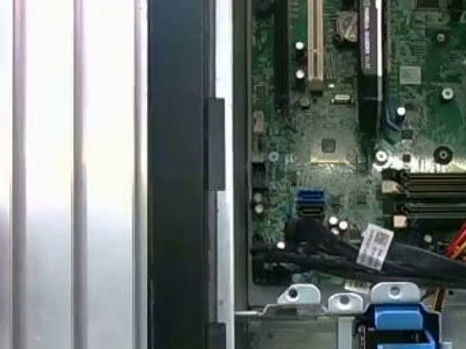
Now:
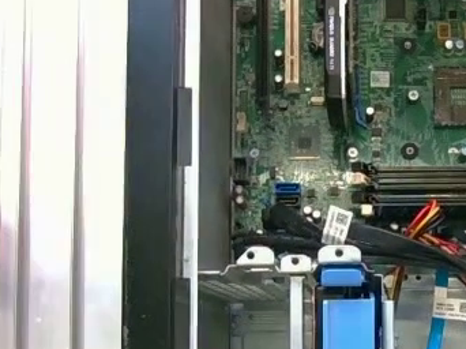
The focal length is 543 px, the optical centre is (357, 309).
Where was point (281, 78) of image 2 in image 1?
[303, 74]
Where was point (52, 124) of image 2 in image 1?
[48, 122]
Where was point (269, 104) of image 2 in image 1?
[289, 102]
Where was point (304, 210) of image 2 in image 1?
[330, 221]
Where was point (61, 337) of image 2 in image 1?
out of view
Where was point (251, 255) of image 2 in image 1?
[293, 294]
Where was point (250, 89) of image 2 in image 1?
[267, 85]
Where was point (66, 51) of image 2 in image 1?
[61, 40]
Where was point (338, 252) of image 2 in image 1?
[394, 290]
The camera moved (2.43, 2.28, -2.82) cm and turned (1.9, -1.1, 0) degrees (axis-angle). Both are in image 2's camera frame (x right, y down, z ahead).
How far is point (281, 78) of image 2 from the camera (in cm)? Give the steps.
Same point in image 1: (303, 74)
Lens distortion: small
Corrected for the turn = (303, 74) rotated by (-1.9, 1.1, 0) degrees = (314, 95)
Disparity in x = 314 - 281 = 33 px
Pixels from centre = 314 - 357 = -43 px
Depth = (focal length · move right - pixels from centre · move ahead) / disparity = (543 · 2.43 - (-43) · (-2.82)) / 33 = (1319.49 - 121.26) / 33 = 1198.23 / 33 = 36.3 cm
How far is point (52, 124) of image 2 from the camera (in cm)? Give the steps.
Same point in image 1: (48, 122)
Lens distortion: too large to triangulate
Depth by eye ≈ 38.7 cm
